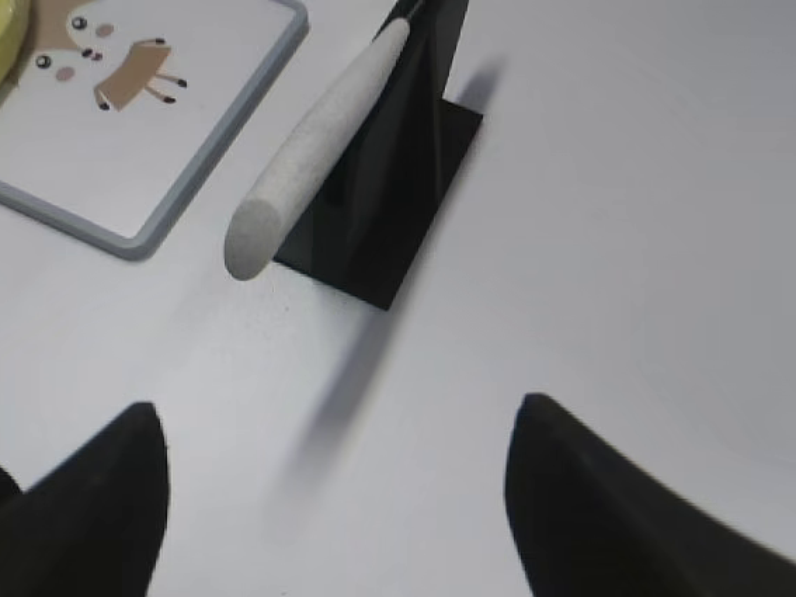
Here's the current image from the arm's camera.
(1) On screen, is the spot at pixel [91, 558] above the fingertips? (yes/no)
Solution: no
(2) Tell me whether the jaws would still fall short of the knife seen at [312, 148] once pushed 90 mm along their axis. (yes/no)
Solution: yes
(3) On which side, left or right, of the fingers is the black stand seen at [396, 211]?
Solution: right
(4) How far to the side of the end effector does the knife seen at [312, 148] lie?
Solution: left 8 mm
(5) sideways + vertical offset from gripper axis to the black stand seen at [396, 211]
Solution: right 37 mm; down 40 mm
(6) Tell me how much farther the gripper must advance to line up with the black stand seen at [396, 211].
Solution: 289 mm
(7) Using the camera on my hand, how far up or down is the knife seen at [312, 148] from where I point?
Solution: up 26 mm
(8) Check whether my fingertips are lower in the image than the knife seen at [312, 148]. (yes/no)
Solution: yes
